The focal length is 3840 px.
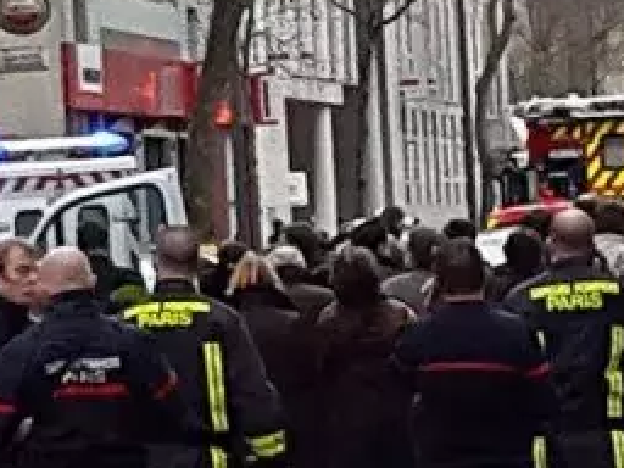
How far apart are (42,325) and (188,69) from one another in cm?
5375

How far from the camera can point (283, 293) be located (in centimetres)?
1761

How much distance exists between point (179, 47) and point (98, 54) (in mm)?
8100

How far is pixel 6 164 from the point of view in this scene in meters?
31.4

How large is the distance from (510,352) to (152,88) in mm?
50970

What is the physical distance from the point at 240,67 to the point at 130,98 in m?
11.2

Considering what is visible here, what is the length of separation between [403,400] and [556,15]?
62781 mm

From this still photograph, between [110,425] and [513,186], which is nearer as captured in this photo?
[110,425]

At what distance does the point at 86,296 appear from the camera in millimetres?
12122

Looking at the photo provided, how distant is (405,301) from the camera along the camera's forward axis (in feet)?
61.5

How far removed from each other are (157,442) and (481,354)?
1.16 m

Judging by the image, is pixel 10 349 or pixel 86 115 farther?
pixel 86 115

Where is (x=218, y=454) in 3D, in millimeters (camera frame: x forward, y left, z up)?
(13105, 320, -752)

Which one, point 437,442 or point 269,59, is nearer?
point 437,442

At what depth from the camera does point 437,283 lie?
39.7ft

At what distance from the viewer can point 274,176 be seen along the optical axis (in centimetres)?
7396

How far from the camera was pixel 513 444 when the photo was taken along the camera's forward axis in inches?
466

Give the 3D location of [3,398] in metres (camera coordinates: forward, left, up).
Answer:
(12.19, 0.98, -0.52)

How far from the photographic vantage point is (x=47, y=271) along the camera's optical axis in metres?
12.1

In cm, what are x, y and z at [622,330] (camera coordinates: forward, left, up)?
(1310, -106, -33)

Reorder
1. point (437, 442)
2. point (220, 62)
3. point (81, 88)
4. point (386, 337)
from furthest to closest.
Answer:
1. point (81, 88)
2. point (220, 62)
3. point (386, 337)
4. point (437, 442)

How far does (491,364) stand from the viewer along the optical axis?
11.9 meters

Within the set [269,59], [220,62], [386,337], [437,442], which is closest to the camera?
[437,442]
